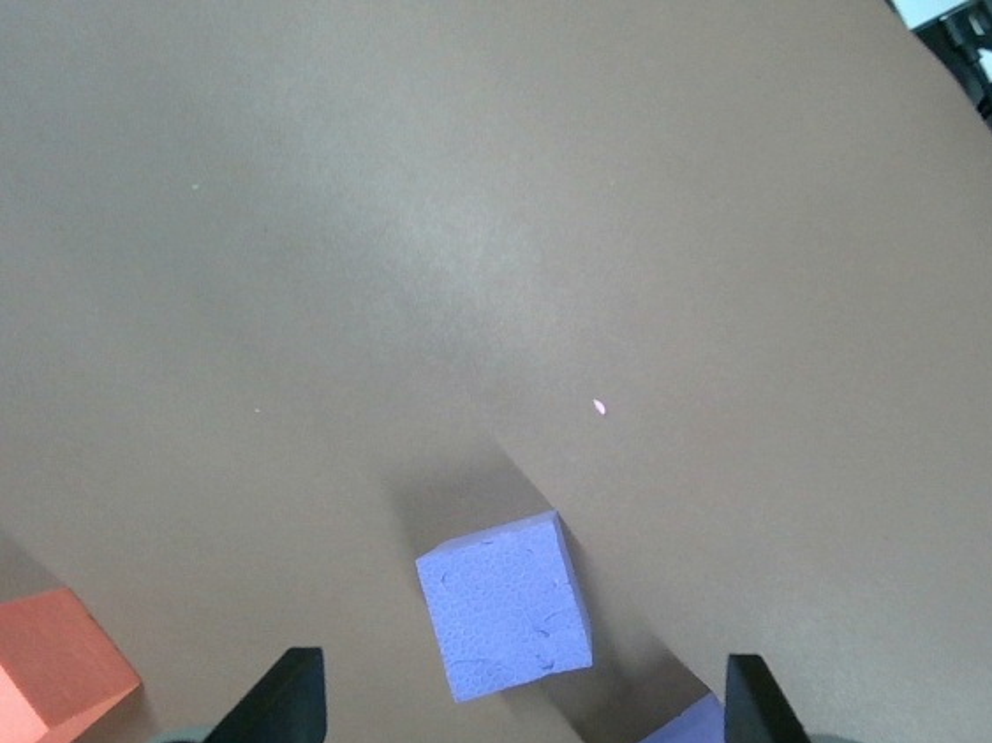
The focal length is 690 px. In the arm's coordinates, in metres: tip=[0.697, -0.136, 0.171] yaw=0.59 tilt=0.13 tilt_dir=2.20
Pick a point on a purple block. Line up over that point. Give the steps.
Purple block: at (499, 585)
Going straight down, the gripper lands at: (546, 597)
Offset right in the image ≈ -0.018 m
Offset up in the image ≈ 0.005 m
Image right, in the arm's axes = (cos(yaw), sin(yaw)) = (cos(0.59), sin(0.59)) = (0.831, 0.556)
Image up, in the arm's axes = (-sin(yaw), cos(yaw)) = (-0.556, 0.831)
Move = offset right · image right + offset up · image up = -0.018 · (0.831, 0.556) + 0.005 · (-0.556, 0.831) = (-0.018, -0.006) m
Goal = tip + move = (0.697, -0.136) + (-0.018, -0.006) = (0.679, -0.142) m
Distance to move = √((-0.018)² + (-0.006)²) = 0.019 m
Already lined up (within 0.02 m)? 0.019 < 0.02, so yes
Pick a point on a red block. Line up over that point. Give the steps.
Red block: at (64, 673)
Going straight down, the gripper lands at: (546, 597)
Offset right in the image ≈ -0.221 m
Offset up in the image ≈ -0.037 m
Image right, in the arm's axes = (cos(yaw), sin(yaw)) = (cos(0.59), sin(0.59)) = (0.831, 0.556)
Image up, in the arm's axes = (-sin(yaw), cos(yaw)) = (-0.556, 0.831)
Move = offset right · image right + offset up · image up = -0.221 · (0.831, 0.556) + (-0.037) · (-0.556, 0.831) = (-0.163, -0.154) m
Goal = tip + move = (0.697, -0.136) + (-0.163, -0.154) = (0.534, -0.290) m
Distance to move = √((-0.163)² + (-0.154)²) = 0.224 m
Already lined up (within 0.02 m)? 0.224 ≥ 0.02, so no
